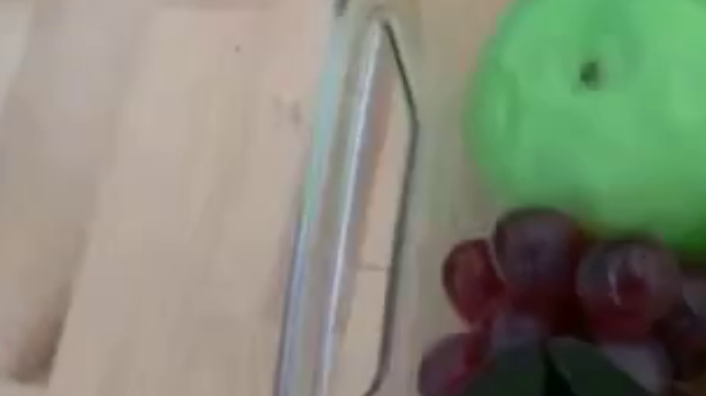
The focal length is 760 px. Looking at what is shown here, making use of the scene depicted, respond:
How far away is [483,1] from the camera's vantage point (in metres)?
0.236

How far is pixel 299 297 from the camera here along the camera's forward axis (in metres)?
0.231

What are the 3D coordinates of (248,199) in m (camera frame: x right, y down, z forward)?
(-0.032, 0.001, 0.245)

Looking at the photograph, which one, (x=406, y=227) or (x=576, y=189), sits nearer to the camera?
(x=576, y=189)

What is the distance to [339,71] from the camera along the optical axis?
0.246 meters

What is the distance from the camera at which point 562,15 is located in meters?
0.149

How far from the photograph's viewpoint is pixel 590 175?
141 mm

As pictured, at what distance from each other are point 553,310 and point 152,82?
0.175 meters

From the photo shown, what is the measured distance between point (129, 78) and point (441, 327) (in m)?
0.138

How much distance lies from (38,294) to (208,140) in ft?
0.245

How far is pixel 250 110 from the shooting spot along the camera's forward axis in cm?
25.3

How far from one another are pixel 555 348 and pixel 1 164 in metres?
0.235

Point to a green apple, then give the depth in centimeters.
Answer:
(648,89), 13.7 centimeters

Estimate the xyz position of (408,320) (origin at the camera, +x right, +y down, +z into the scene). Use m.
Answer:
(0.017, 0.035, 0.219)

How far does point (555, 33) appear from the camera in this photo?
0.485ft

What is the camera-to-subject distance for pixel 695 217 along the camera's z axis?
137 millimetres
